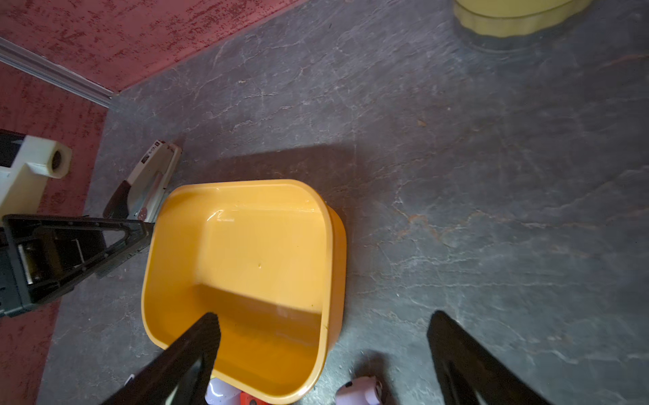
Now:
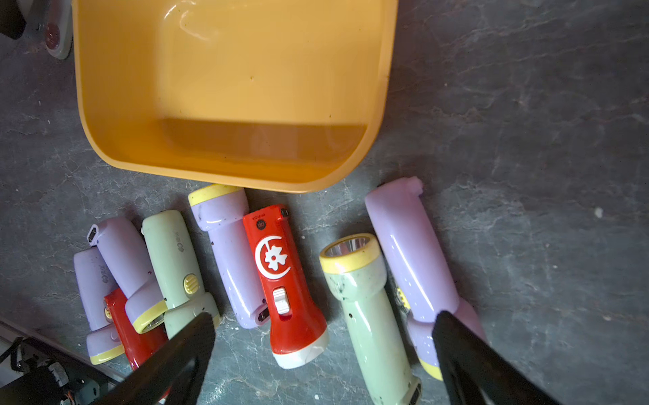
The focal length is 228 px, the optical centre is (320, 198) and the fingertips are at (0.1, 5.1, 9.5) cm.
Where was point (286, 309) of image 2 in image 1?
out of view
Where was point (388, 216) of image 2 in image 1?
out of view
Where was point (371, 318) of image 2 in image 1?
out of view
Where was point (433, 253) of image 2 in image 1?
out of view
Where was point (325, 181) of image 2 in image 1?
[298, 395]
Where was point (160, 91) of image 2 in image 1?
[199, 264]
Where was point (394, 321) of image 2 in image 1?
out of view
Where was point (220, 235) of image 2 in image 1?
out of view
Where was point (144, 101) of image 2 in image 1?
[186, 275]
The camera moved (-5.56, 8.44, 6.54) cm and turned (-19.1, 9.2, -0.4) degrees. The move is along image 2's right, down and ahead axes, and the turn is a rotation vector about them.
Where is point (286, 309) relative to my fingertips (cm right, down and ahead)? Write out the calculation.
In image 1: out of view, so can't triangulate
Depth ≈ 17.9 cm
Right of the camera ≈ -2.7 cm
Down from the camera ≈ 8.1 cm
From the fingertips = (right, down, depth) - fingertips = (-2.7, 8.1, 17.9) - (0.1, 5.1, 9.5) = (-2.8, 3.0, 8.4) cm
Would closing now pinch that exact spot? no
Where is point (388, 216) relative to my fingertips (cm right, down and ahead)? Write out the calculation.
In image 1: out of view, so can't triangulate
Depth ≈ 15.2 cm
Right of the camera = (x - centre x) * depth / focal length = (388 - 320) * 15.2 / 228 = 4.5 cm
Down from the camera = (y - centre y) * depth / focal length = (216 - 198) * 15.2 / 228 = 1.2 cm
From the fingertips = (right, down, depth) - fingertips = (4.5, 1.2, 15.2) - (0.1, 5.1, 9.5) = (4.4, -3.9, 5.7) cm
Would closing now pinch that exact spot? no
